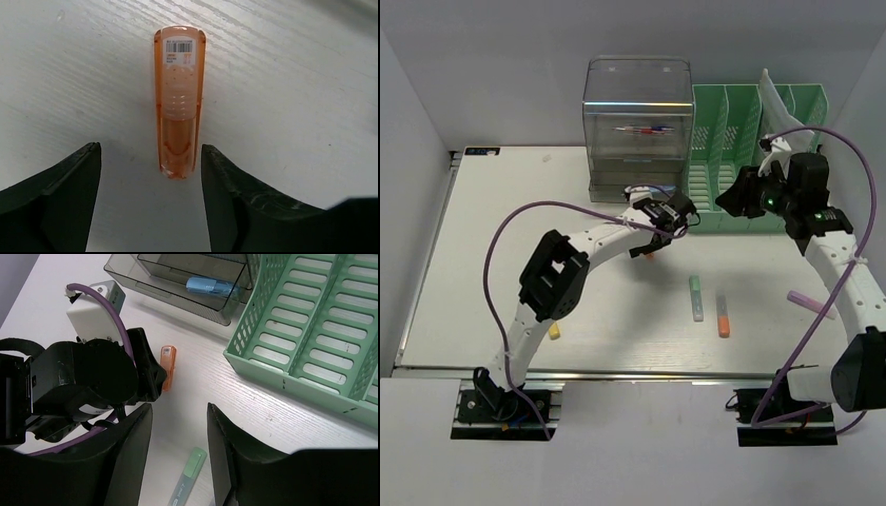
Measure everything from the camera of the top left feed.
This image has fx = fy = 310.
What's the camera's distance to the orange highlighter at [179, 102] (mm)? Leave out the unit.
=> 164
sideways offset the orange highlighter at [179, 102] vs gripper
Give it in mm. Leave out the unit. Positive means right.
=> 16
